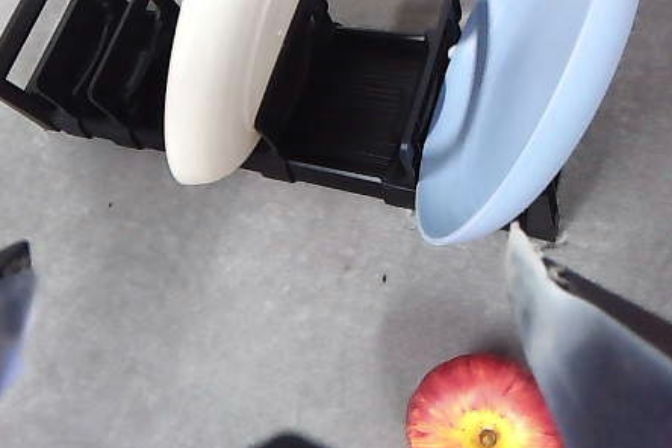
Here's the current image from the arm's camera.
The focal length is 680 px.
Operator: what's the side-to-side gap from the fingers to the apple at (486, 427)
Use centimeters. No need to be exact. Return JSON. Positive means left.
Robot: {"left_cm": -9}
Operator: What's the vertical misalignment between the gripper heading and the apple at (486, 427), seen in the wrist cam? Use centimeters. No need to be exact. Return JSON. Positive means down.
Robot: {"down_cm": 16}
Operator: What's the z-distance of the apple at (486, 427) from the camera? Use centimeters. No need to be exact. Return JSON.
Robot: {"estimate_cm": 30}
